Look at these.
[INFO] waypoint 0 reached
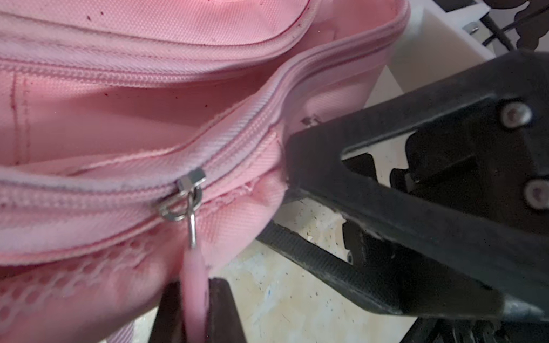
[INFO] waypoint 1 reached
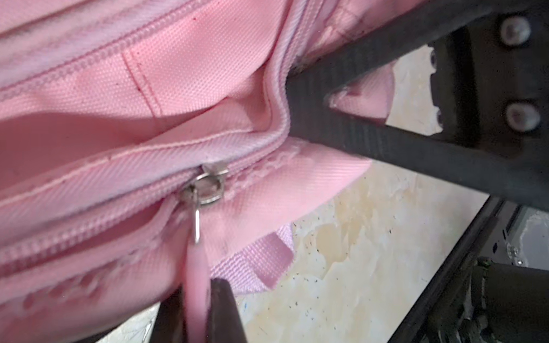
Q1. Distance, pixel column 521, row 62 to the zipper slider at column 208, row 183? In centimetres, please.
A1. 8.3cm

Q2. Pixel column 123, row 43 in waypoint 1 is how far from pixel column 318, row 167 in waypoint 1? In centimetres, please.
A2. 7.0cm

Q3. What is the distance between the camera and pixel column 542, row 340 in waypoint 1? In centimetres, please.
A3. 36.6cm

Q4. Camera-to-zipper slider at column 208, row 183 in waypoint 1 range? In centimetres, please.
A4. 9.7cm

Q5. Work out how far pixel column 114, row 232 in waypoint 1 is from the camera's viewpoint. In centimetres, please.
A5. 8.4cm

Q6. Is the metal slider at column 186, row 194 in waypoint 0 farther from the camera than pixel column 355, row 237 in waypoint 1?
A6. nope

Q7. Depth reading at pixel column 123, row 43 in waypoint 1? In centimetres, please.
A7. 7.5cm

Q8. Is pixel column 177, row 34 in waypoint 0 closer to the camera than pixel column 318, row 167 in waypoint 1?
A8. yep

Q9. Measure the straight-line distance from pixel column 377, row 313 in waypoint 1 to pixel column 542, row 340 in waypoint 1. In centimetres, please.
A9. 14.6cm

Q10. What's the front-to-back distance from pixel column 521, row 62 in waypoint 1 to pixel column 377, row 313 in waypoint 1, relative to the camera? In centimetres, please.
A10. 20.4cm

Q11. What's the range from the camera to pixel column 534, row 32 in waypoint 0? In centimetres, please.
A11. 58.0cm

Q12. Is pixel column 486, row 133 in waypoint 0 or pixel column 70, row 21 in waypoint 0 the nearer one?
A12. pixel column 70, row 21 in waypoint 0

